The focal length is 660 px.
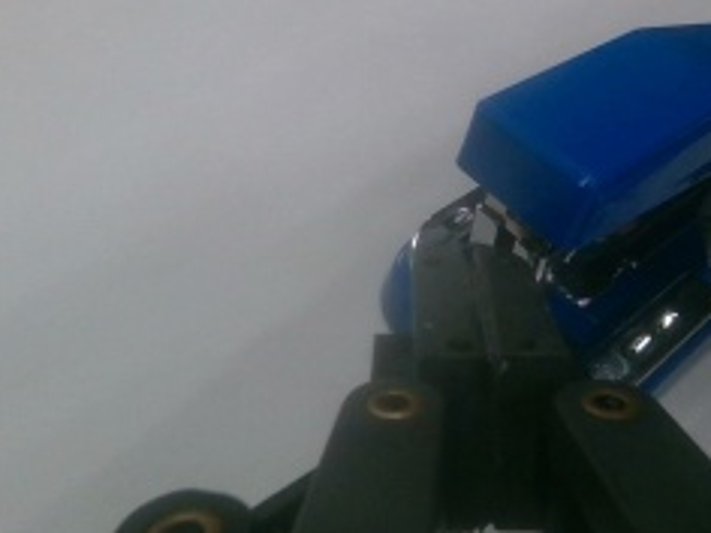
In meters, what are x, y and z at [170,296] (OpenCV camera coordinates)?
(-0.040, 0.007, 0.145)

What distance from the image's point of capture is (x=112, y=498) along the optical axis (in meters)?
0.12

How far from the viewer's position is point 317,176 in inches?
6.60

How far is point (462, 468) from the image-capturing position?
0.216 feet

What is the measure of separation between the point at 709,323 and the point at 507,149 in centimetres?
6.5

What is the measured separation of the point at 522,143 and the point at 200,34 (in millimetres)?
145

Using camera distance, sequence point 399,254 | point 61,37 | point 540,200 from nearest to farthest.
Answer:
point 540,200, point 399,254, point 61,37

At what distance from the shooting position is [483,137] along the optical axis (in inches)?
3.71

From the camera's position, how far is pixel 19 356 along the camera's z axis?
0.14m

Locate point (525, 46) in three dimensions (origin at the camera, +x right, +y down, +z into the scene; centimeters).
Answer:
(5.4, -7.0, 20.3)

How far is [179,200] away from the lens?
0.534ft

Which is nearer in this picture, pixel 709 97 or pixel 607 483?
pixel 607 483

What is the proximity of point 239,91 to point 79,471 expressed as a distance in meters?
0.11

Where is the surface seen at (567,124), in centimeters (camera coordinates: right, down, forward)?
(3.1, -2.1, 9.3)

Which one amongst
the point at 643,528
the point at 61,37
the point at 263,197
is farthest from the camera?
the point at 61,37

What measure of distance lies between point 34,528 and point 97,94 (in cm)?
11.8

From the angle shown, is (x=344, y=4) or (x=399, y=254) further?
(x=344, y=4)

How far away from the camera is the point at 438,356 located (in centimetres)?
6.4

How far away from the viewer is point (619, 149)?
91mm

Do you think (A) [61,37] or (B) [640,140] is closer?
(B) [640,140]

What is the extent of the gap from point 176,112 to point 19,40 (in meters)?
0.06

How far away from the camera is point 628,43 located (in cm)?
10.7
